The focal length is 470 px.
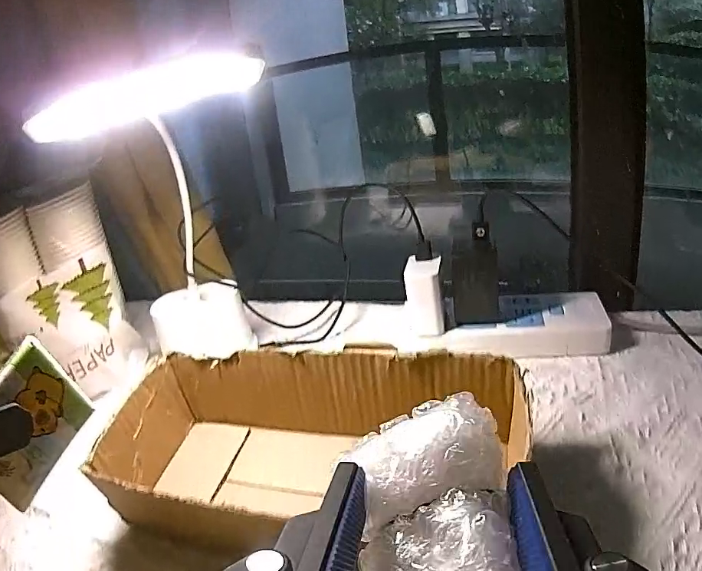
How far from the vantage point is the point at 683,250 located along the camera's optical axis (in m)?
0.46

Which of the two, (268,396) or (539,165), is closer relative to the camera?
(268,396)

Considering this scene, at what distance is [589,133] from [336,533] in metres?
0.45

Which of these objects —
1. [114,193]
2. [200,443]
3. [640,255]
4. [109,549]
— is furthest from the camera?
[114,193]

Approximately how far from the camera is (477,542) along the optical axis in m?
0.09

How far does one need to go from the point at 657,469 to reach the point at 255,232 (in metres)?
0.53

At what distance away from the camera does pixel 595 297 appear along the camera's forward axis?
15.84 inches

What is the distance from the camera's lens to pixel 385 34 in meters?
0.48

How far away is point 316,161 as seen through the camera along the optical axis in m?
0.57

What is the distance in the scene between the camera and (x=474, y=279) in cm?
37.6

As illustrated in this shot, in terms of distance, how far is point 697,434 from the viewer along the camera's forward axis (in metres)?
0.25

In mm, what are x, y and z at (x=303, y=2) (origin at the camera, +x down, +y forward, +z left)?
(-335, 488, 70)

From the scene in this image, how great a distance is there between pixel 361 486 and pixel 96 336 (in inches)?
15.57

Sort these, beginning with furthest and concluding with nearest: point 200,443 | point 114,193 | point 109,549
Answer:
point 114,193, point 200,443, point 109,549

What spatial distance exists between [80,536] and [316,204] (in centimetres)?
44.6

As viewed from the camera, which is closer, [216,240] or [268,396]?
[268,396]

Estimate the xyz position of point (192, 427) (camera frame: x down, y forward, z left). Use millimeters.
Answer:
(110, 360, 133)

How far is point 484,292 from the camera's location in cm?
37.8

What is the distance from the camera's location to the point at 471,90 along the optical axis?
482 millimetres

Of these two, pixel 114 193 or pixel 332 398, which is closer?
pixel 332 398

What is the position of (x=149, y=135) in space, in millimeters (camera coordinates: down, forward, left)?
(-169, 475, 227)

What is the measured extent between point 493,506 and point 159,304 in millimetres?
409

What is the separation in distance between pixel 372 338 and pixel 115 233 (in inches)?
14.05
